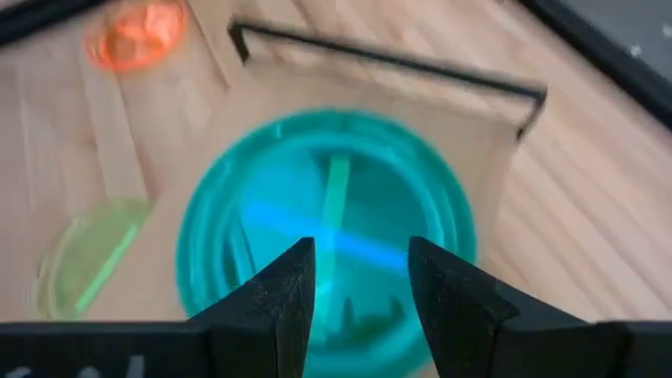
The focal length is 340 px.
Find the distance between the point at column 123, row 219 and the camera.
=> 38.4 centimeters
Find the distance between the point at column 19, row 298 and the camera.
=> 36.1 centimeters
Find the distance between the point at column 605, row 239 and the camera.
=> 31.7 centimeters
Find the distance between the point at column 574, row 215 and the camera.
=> 32.9 centimeters
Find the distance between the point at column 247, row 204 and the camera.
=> 20.5 centimeters
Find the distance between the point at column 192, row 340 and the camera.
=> 3.4 centimeters
